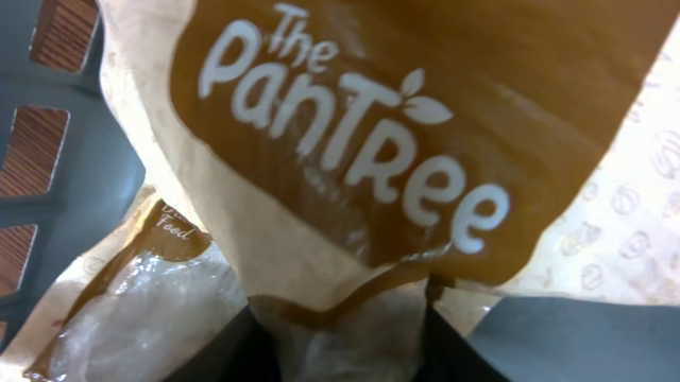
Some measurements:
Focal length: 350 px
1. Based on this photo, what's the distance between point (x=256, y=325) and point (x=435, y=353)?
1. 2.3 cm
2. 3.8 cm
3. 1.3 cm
2. 3.8 cm
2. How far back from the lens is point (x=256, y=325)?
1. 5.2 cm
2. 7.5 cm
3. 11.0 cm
2. 7.5 cm
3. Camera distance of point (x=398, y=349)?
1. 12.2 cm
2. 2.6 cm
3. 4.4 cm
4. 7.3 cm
4. 7.3 cm
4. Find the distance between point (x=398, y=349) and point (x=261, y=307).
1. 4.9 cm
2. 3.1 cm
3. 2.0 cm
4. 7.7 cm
2. 3.1 cm
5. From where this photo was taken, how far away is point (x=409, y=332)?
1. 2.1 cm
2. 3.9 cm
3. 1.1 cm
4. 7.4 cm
4. 7.4 cm
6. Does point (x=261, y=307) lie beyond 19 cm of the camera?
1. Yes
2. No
2. No
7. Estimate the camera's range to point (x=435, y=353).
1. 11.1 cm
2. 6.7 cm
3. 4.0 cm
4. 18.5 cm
2. 6.7 cm
